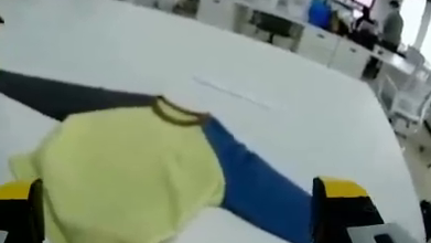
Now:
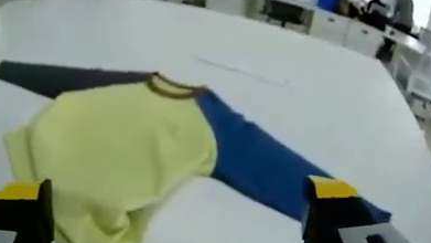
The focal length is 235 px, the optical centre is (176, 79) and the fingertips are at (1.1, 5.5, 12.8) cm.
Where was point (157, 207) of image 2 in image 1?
[174, 239]
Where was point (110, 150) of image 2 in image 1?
[124, 181]
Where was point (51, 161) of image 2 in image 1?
[66, 192]
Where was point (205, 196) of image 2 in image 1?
[217, 226]
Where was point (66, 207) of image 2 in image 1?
[90, 241]
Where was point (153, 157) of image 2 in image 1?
[167, 189]
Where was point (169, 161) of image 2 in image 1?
[182, 194]
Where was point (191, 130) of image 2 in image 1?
[199, 161]
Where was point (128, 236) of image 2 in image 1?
out of view
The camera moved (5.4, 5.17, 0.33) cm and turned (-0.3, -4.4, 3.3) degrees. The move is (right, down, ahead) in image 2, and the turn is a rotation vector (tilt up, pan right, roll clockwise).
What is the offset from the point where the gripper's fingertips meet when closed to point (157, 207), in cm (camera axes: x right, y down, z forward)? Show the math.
Match in image 1: (174, 239)
Lens distortion: too large to triangulate
Depth: about 26.1 cm
Right of the camera: about -2.4 cm
Down from the camera: about 16.1 cm
Offset = (right, down, depth) - fingertips = (-2.4, 16.1, 26.1) - (1.1, 5.5, 12.8) = (-3.5, 10.6, 13.3) cm
Would the fingertips close on that exact spot? no
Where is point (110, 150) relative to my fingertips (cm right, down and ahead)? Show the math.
Match in image 1: (124, 181)
Lens distortion: significant, but it mostly cancels in the depth
Corrected for the turn = (124, 181) rotated by (0.3, 4.4, -3.3) degrees = (149, 181)
Disparity in x = 149 - 110 = 39 px
Pixels from centre = 149 - 176 = -27 px
Depth = (focal length * move right - pixels from centre * move ahead) / disparity = (235 * 5.4 - (-27) * 0.33) / 39 = (1269 - (-8.91)) / 39 = 1277.91 / 39 = 32.8 cm
Right of the camera: about -9.7 cm
Down from the camera: about 10.6 cm
Offset = (right, down, depth) - fingertips = (-9.7, 10.6, 32.8) - (1.1, 5.5, 12.8) = (-10.8, 5.1, 20.0) cm
Would the fingertips close on that exact spot? no
